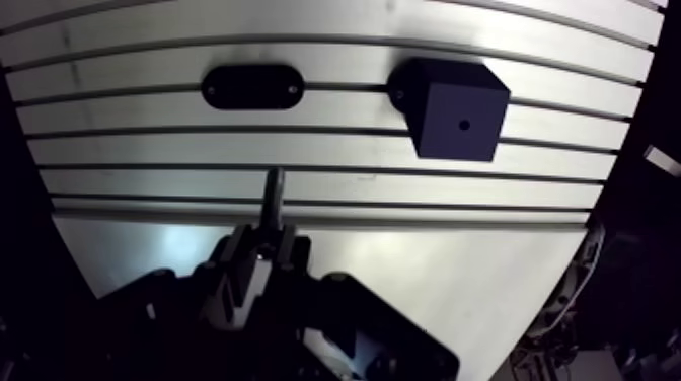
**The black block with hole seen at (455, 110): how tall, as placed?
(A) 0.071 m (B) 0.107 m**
A

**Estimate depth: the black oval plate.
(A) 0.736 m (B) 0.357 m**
B

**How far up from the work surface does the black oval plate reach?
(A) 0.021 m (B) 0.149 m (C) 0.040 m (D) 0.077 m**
A

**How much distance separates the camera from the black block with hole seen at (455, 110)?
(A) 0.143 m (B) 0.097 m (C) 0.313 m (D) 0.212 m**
C

